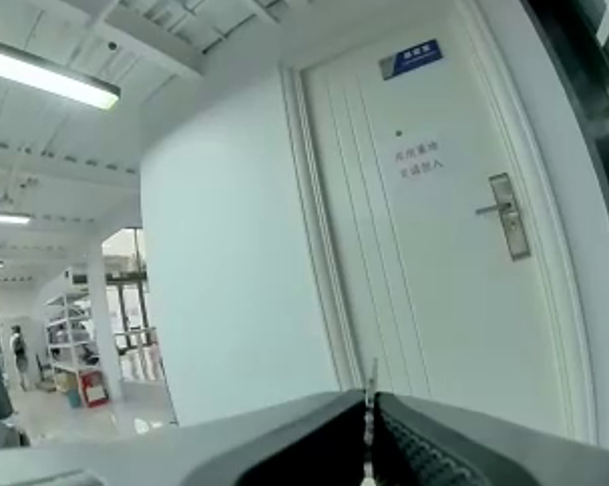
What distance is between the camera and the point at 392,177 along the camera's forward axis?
1242 mm

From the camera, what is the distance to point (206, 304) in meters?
1.879

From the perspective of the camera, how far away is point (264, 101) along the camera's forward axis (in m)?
1.626

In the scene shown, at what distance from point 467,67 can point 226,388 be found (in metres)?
2.141

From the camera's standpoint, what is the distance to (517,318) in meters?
0.939

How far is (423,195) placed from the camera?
45.94 inches

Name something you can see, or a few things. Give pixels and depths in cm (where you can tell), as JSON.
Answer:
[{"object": "lock plate", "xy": [505, 213], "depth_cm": 97.1}, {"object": "key blade", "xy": [372, 390]}]

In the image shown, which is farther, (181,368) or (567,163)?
(181,368)

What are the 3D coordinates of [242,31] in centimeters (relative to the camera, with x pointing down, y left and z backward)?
(-135.7, 46.2, -178.6)

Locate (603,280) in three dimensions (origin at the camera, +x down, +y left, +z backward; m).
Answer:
(0.135, -1.030, -0.729)

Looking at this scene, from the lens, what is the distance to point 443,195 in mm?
1118

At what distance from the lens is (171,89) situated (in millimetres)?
2198

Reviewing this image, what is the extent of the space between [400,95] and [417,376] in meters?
1.247

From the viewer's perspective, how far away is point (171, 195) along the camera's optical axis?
6.888 ft

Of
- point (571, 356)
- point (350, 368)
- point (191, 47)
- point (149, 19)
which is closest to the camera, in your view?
point (571, 356)

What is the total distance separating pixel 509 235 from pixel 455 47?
858 mm

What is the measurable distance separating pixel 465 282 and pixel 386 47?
44.86 inches

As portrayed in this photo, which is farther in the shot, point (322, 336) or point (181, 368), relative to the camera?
point (181, 368)
